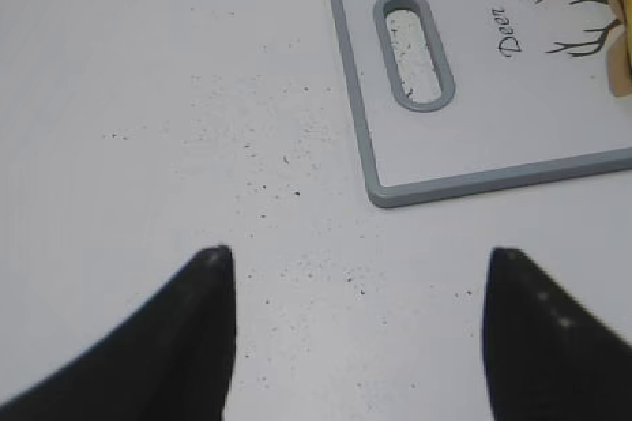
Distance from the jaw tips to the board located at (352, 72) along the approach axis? 0.32 metres or so.
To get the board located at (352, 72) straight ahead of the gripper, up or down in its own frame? It's down.
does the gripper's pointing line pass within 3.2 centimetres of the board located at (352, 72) No.
